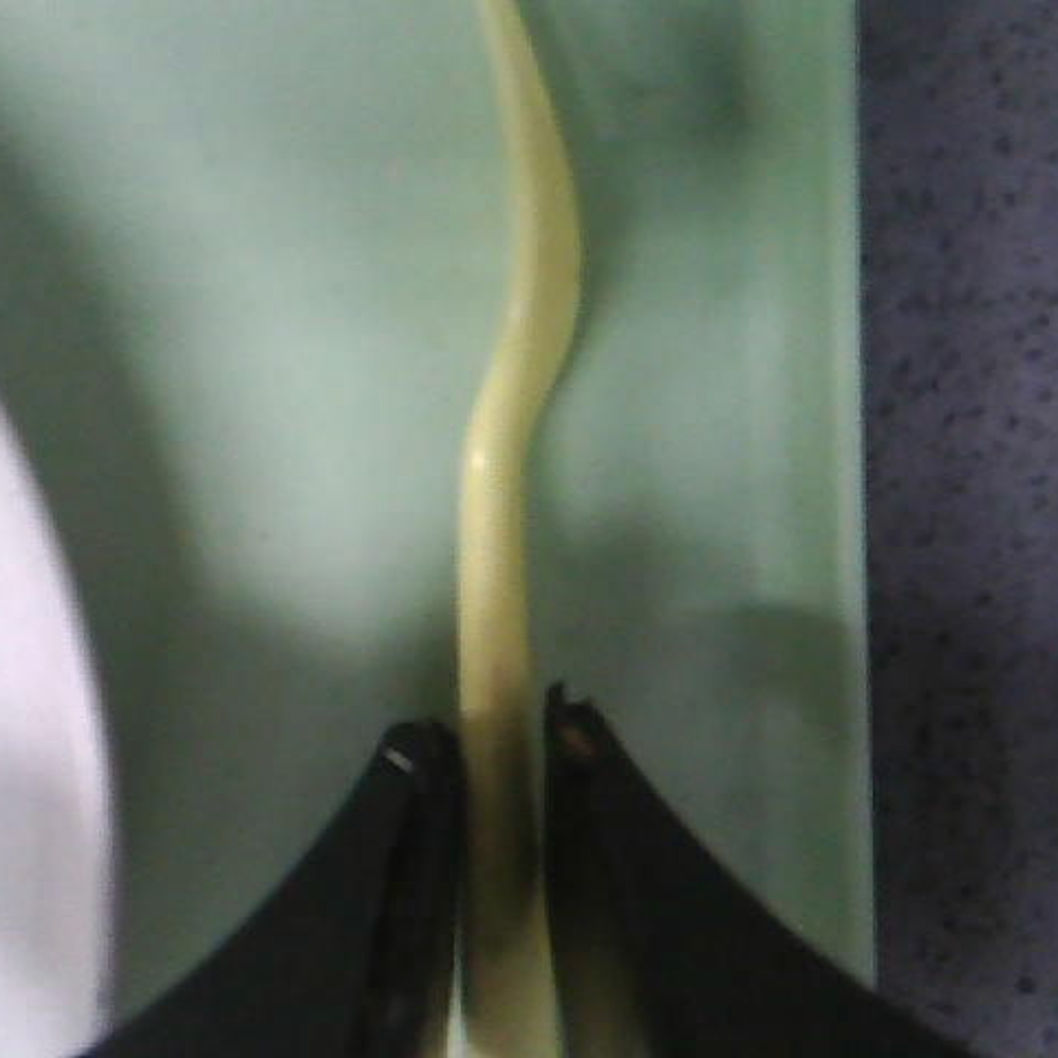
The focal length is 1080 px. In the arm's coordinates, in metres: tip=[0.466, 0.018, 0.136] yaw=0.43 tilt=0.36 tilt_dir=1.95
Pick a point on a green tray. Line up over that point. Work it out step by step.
Green tray: at (203, 221)
Spot straight below the gripper: (506, 801)
Error right in the image ≈ -0.033 m
Error up in the image ≈ 0.066 m
Image right, in the arm's axes = (cos(yaw), sin(yaw)) = (cos(0.43), sin(0.43)) = (0.909, 0.417)
Image up, in the arm's axes = (-sin(yaw), cos(yaw)) = (-0.417, 0.909)
Move = error right × image right + error up × image up = -0.033 × (0.909, 0.417) + 0.066 × (-0.417, 0.909) = (-0.058, 0.046) m
New position = tip + move = (0.466, 0.018) + (-0.058, 0.046) = (0.408, 0.064) m
Distance to move = √((-0.058)² + 0.046²) = 0.074 m
Lined up before the move (within 0.02 m)? 0.074 ≥ 0.02, so no
